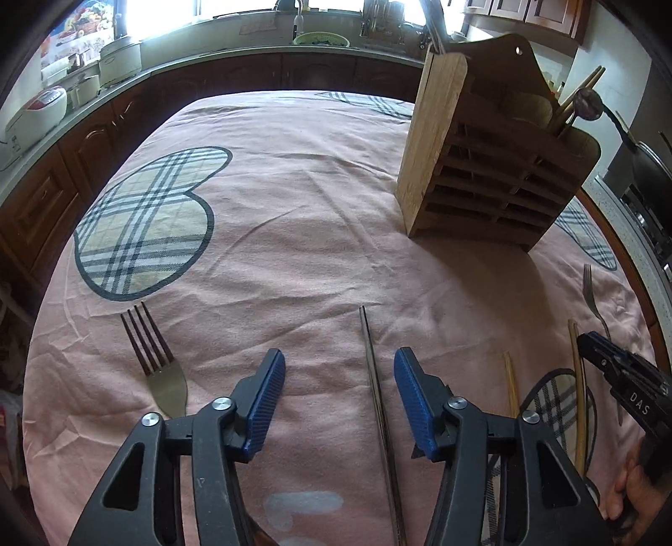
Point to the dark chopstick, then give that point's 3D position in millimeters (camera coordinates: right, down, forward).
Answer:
(375, 378), at (18, 48, 127)

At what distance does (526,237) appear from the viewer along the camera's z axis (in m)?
0.193

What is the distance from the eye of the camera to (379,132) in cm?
29.5

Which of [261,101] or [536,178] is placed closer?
[536,178]

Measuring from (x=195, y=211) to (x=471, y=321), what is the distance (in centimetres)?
21.8

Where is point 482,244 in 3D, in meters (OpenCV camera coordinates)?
(0.123, -0.036, 0.198)

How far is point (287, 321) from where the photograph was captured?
5.48 inches

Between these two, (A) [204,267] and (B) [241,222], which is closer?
(A) [204,267]

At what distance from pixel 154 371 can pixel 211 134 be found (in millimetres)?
297

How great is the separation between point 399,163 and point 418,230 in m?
0.106

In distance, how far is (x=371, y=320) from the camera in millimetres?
146

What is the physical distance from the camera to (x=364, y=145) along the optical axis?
0.265 meters

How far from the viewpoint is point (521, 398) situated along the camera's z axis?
0.125 meters

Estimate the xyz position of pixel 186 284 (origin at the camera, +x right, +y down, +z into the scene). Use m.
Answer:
(-0.096, -0.001, 0.142)

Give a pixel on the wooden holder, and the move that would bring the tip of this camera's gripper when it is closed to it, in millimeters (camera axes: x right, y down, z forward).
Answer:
(492, 168), offset (101, -113, 7)

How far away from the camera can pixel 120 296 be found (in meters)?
0.129

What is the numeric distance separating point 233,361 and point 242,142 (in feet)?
0.812

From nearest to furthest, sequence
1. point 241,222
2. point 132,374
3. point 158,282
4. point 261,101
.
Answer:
point 132,374 → point 158,282 → point 241,222 → point 261,101

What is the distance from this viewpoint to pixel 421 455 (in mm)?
107
